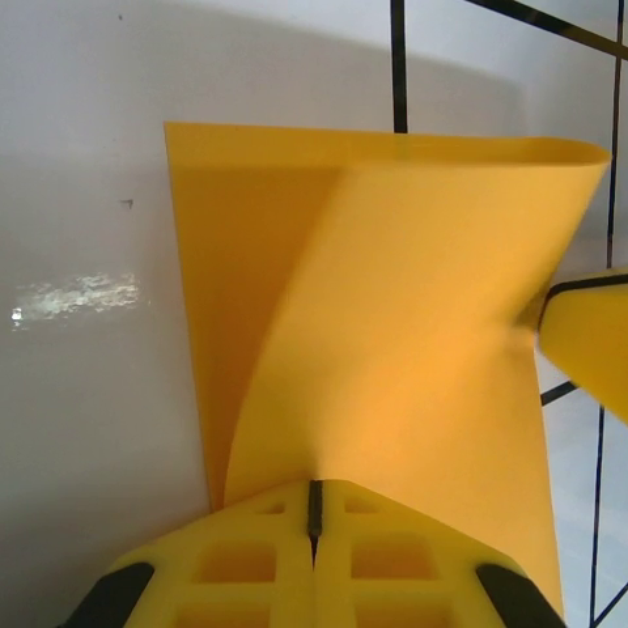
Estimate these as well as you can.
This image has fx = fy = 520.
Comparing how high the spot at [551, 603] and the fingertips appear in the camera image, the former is lower.
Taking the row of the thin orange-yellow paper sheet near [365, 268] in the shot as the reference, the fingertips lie below it.
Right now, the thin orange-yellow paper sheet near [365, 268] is 4cm from the gripper tips.
